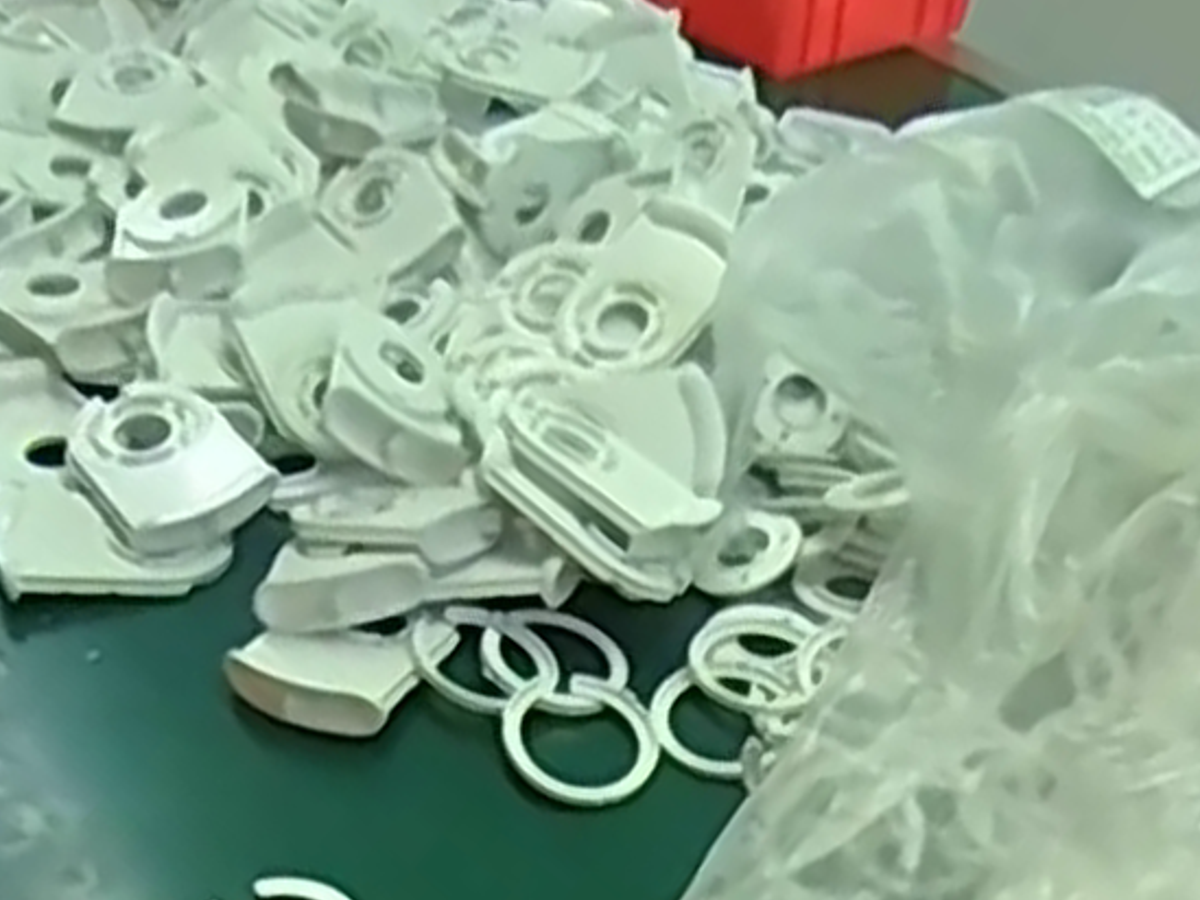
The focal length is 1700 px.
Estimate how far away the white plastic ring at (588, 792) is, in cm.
56.1
